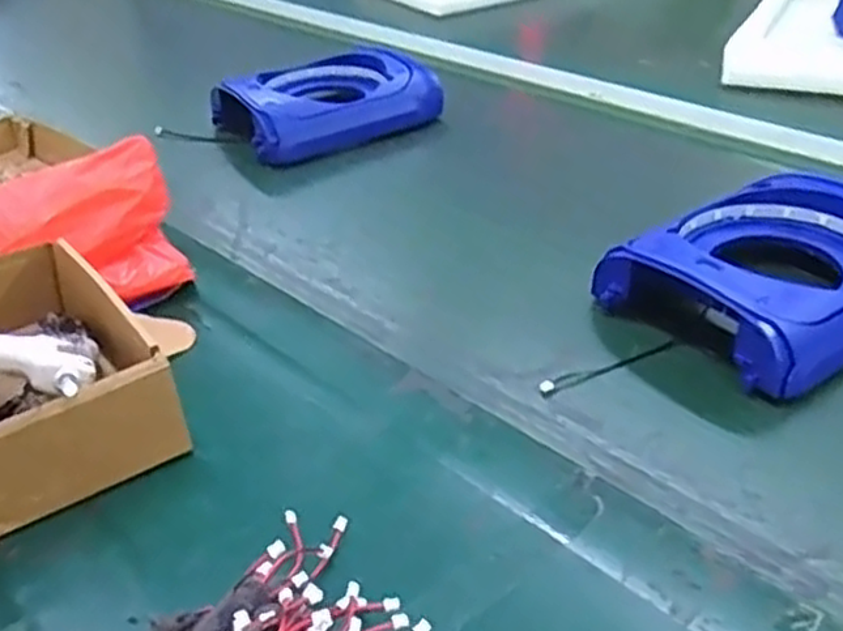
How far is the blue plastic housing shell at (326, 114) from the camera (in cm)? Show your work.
Edges: (216, 130), (438, 79)
Real size: about 25.4 cm
Size in pixels = sqrt((438 - 216)^2 + (130 - 79)^2) = 228 px
Focal length: about 880 px
Depth = focal length * real size / size in pixels = 880 * 25.4 / 228 = 98.0 cm
